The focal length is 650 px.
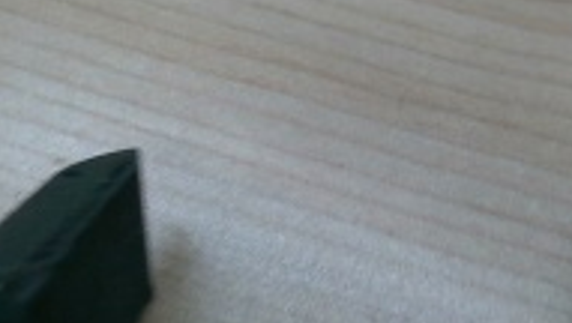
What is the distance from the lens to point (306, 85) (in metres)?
0.12

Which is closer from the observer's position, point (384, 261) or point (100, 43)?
point (384, 261)

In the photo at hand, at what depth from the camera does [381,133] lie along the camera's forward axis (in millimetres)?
112

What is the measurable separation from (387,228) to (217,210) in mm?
28

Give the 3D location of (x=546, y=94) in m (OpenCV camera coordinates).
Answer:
(0.047, -0.012, 0.112)

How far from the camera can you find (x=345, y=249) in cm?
10.4

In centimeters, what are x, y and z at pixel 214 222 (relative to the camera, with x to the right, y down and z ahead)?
(-1.1, 1.0, 10.8)

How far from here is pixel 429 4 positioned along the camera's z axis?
12.2 cm

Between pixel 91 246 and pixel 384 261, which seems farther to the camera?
pixel 384 261

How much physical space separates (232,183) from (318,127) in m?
0.02

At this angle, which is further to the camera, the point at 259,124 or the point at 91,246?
the point at 259,124

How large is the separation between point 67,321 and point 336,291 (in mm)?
45

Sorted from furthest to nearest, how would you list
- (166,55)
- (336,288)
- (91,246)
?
(166,55) → (336,288) → (91,246)

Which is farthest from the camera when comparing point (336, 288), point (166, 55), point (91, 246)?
point (166, 55)

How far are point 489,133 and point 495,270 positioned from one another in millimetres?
24

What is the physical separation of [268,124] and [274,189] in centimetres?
1.2

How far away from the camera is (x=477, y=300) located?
99 millimetres

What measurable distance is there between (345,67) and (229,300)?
0.05m

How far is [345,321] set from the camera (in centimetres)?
10.0

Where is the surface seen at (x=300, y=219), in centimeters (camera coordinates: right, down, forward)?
(0.3, 0.9, 10.7)

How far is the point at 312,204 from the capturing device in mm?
108

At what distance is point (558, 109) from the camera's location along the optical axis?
0.363ft

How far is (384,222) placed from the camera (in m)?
0.10
